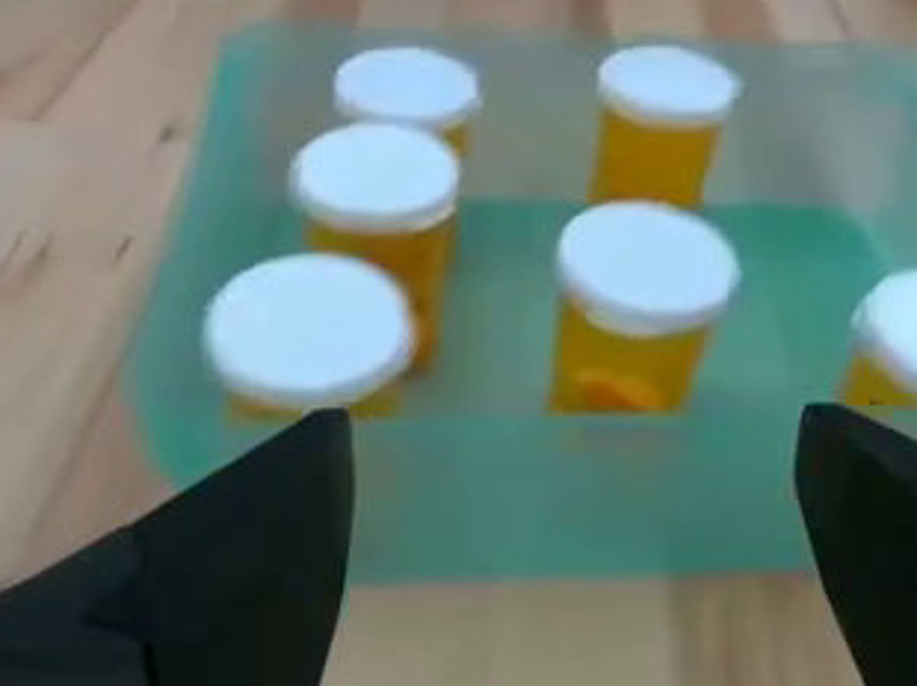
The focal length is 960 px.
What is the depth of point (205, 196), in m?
0.282
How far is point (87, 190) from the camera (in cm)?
36.8
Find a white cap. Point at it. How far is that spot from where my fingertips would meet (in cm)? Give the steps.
Where the fingertips would meet: at (587, 452), depth ≈ 11.0 cm
White cap: at (646, 261), depth ≈ 25.0 cm
Ahead = object depth − fingertip depth = 25.0 − 11.0 = 14.0 cm
Right of the fingertips ≈ 2.8 cm
Down from the fingertips ≈ -2.5 cm
Distance = √(ahead² + right² + down²) = √(14.0² + 2.8² + (-2.5)²) = 14.5 cm
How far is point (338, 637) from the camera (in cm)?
23.7
